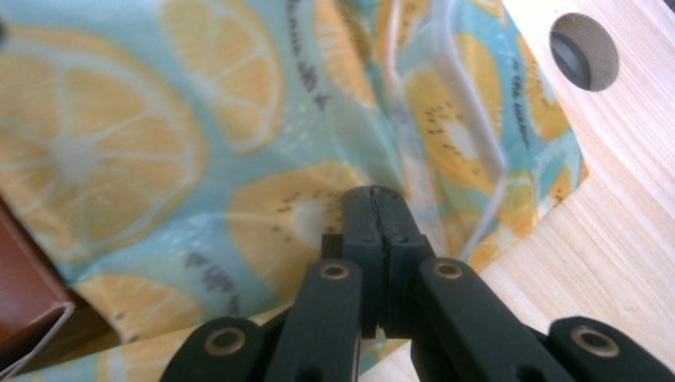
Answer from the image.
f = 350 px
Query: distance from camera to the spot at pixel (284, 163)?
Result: Roughly 11.4 centimeters from the viewpoint.
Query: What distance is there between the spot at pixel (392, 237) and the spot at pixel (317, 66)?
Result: The distance is about 7.3 centimeters.
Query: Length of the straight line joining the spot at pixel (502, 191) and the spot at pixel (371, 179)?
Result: The distance is about 5.7 centimeters.
